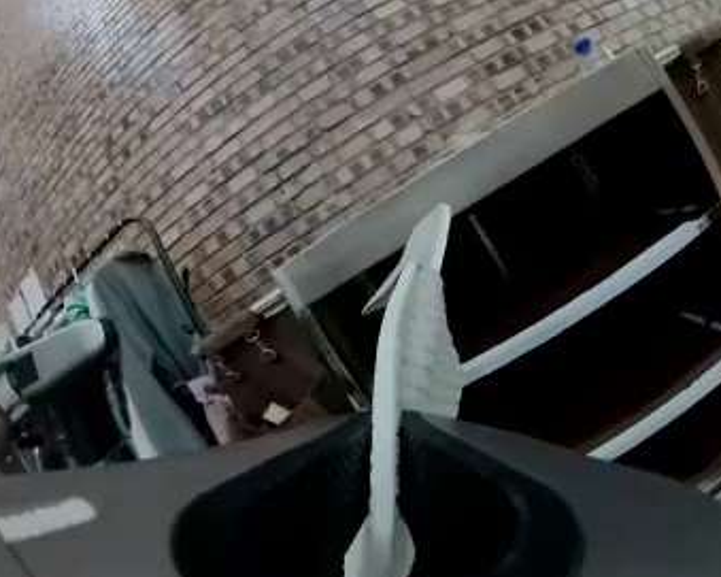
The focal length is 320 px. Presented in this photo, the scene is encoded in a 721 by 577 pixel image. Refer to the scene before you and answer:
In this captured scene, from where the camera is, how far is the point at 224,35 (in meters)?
0.935

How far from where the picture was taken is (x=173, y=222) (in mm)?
1074

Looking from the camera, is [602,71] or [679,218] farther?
[679,218]

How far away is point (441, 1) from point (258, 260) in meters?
1.044

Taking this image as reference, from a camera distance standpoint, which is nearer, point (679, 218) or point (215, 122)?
point (679, 218)

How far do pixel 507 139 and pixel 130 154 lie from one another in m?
1.337

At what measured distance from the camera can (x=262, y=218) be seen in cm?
100.5

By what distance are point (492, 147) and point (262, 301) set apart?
0.454m

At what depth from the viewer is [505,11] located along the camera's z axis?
0.753 m

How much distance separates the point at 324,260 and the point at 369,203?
1.580 feet

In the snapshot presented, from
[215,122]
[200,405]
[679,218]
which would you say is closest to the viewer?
[679,218]

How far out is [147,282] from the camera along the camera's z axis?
858mm

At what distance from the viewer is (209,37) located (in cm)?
94.6

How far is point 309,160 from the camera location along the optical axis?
0.949 meters

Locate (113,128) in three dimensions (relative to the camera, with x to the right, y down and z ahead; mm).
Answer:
(-1034, -629, 1076)

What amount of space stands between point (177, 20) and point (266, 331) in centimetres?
132.1

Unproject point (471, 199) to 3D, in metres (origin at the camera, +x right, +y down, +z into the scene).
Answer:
(0.162, -0.132, 0.444)

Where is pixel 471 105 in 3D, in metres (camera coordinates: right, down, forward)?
(0.323, -0.546, 0.832)

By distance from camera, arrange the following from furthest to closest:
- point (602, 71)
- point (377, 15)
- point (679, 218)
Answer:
point (377, 15) > point (679, 218) > point (602, 71)

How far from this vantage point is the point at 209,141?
1.003m

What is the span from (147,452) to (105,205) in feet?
3.342

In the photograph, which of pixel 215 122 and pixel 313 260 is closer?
pixel 313 260

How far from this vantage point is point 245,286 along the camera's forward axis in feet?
3.451
